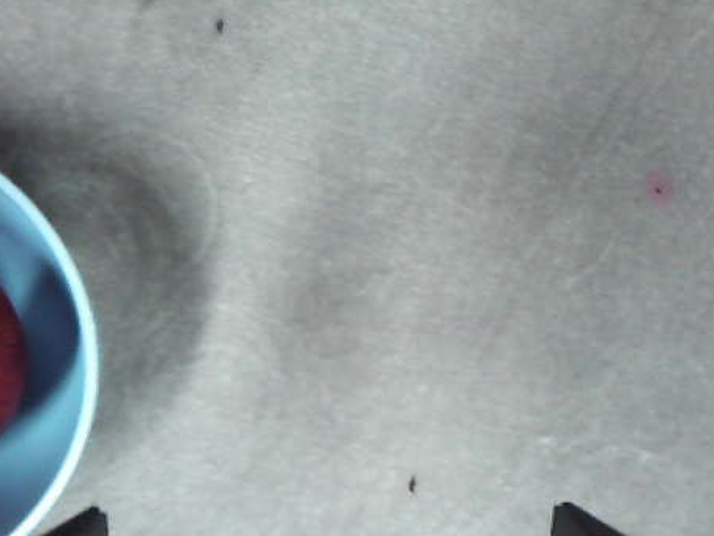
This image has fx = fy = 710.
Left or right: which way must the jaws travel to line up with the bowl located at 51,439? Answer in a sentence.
Relative to my fingers, the bowl located at 51,439 is on my left.
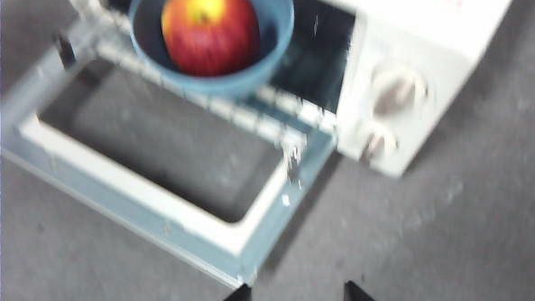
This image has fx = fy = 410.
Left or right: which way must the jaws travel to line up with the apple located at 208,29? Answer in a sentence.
Relative to my fingers, the apple located at 208,29 is on my left.
